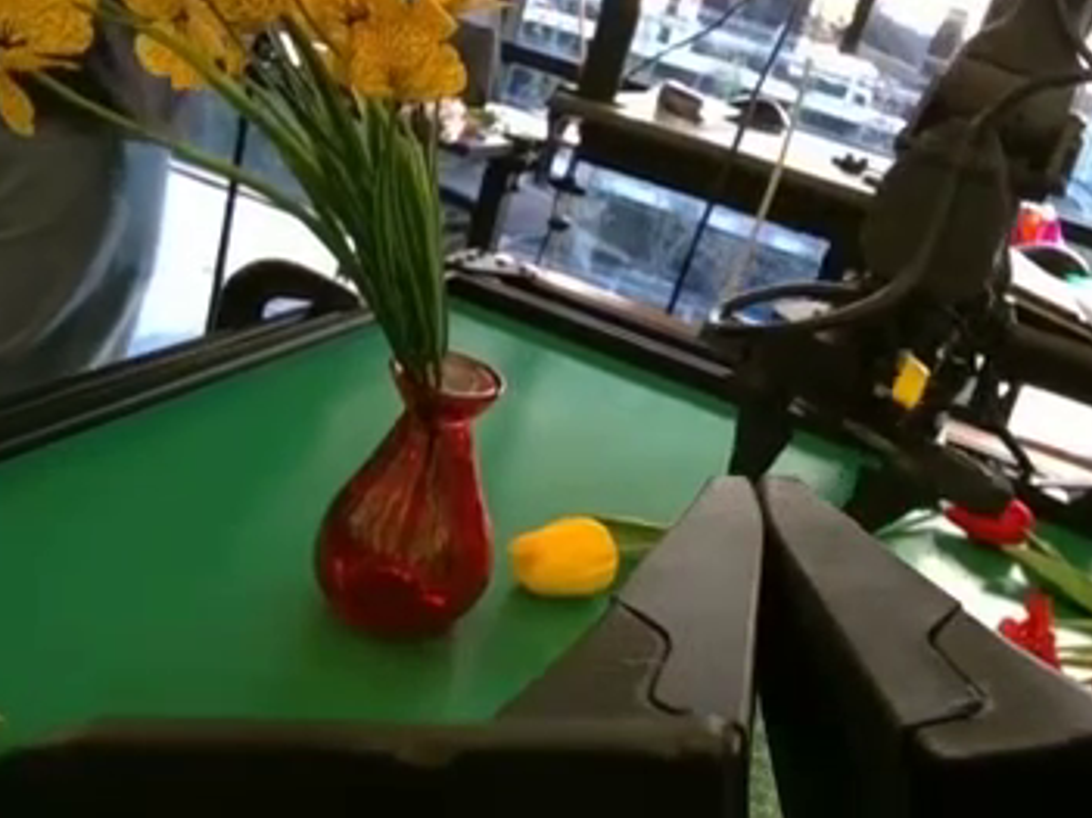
Operator: I'm about to grab the yellow tulip at (564,555). How wide is it?
Robot: 4.6 cm
Operator: Estimate how far from the lens the yellow tulip at (564,555) is.
Robot: 42.9 cm
